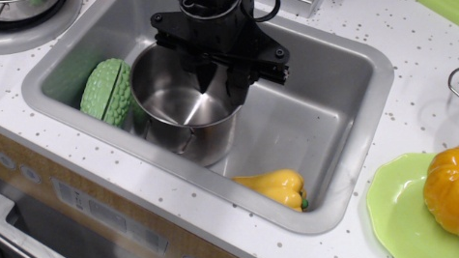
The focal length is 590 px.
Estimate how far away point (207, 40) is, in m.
0.394
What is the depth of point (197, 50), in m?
0.425
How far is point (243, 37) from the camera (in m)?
0.400
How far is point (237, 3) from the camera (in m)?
0.362
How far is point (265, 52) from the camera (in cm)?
39.0
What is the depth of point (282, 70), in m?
0.401
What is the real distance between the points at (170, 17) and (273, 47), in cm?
7.7
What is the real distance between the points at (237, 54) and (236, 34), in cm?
1.6
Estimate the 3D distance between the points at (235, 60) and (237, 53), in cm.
1.9
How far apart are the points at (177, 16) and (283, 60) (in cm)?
8.3
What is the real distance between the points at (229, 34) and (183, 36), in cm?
3.7
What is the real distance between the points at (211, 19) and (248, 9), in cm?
5.9
